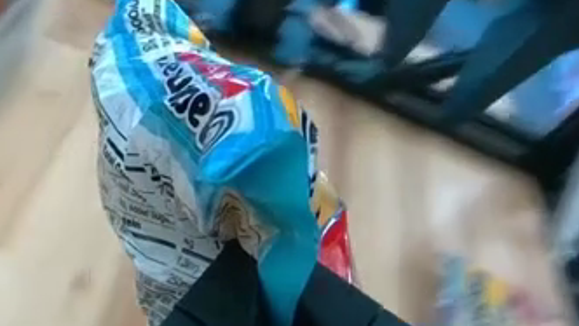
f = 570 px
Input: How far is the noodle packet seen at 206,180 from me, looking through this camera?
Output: 9.2 centimetres
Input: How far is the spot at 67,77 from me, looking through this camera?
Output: 45.9 centimetres
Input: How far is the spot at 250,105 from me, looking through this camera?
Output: 9.4 centimetres
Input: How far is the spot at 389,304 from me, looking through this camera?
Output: 46.5 centimetres
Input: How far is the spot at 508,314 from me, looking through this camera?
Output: 46.3 centimetres
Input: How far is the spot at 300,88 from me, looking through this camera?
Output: 60.7 centimetres
